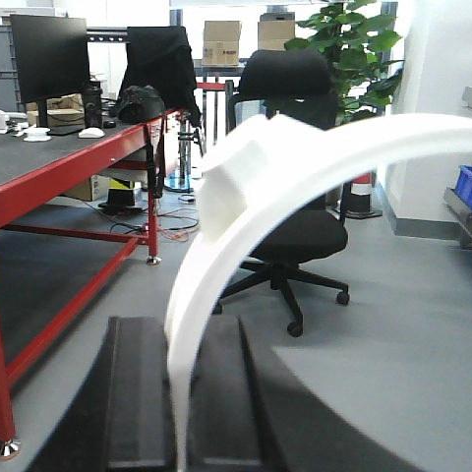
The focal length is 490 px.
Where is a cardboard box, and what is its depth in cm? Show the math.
Location: (220, 51)
Opposite edges: (204, 43), (238, 43)
Span in the image = 238 - 204 = 34 px
Actual span: about 23.4 cm
Distance from the camera = focal length * actual span / span in the image = 490 * 23.4 / 34 = 337.2 cm
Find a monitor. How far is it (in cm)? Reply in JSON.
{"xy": [50, 43], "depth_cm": 192.1}
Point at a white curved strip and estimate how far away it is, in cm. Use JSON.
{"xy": [274, 164], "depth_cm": 9.2}
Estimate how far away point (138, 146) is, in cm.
218.7
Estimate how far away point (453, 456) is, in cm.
139.3
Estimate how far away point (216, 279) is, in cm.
8.9
